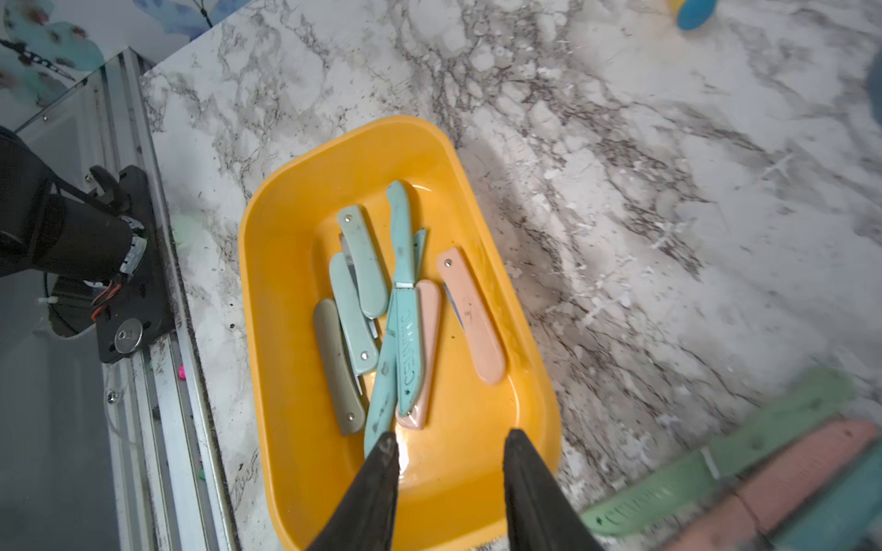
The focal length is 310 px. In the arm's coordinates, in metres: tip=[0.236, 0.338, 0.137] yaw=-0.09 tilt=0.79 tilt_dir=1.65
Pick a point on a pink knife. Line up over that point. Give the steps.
Pink knife: pixel (776, 490)
Where the gripper would land: (475, 412)
Gap right in the image ≈ 0.170 m
Gap up in the image ≈ -0.036 m
Image right, in the arm's axes = (cos(yaw), sin(yaw)) = (cos(-0.09), sin(-0.09)) = (0.996, -0.090)
Image up, in the arm's axes = (-sin(yaw), cos(yaw)) = (0.090, 0.996)
Move = gap right × image right + gap up × image up = 0.170 × (0.996, -0.090) + (-0.036) × (0.090, 0.996) = (0.166, -0.051) m
Goal = tip + move = (0.236, 0.338) + (0.166, -0.051) = (0.402, 0.287) m
Length of the move = √(0.166² + (-0.051)²) = 0.174 m
Lined up before moving (within 0.02 m)? 0.174 ≥ 0.02, so no
